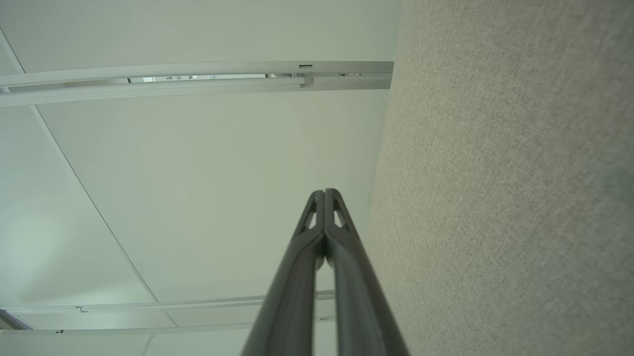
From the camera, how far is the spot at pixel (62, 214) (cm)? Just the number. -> 74.6
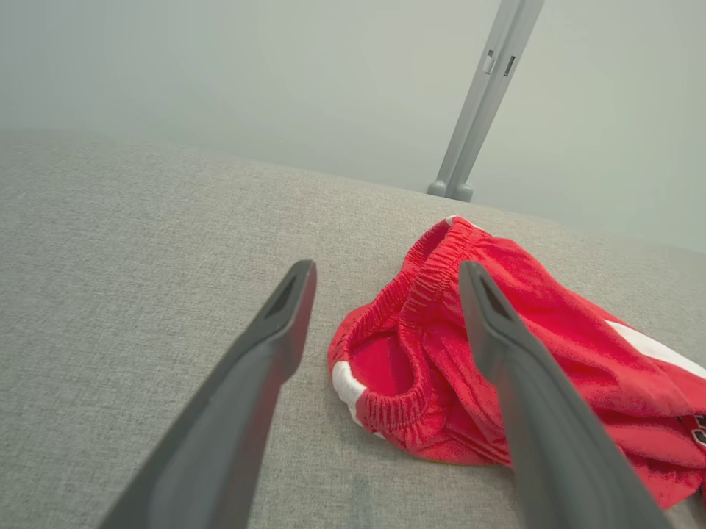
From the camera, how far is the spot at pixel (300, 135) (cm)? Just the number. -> 65.4
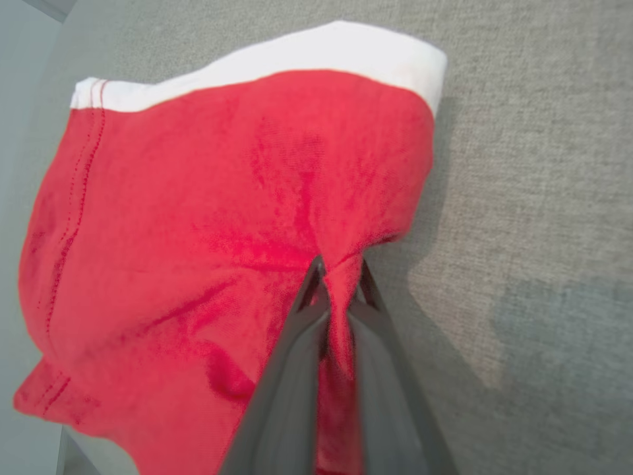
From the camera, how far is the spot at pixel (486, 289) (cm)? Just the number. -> 9.7
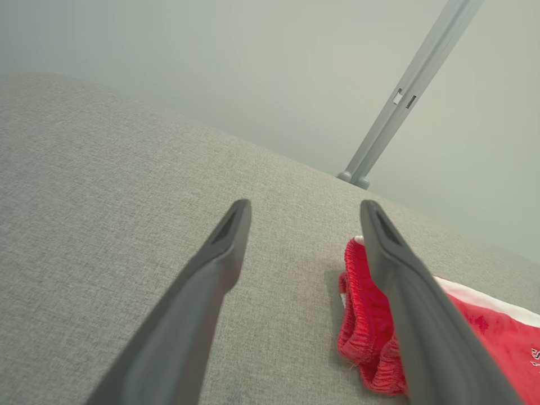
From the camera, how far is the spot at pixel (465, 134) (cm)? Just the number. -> 66.4
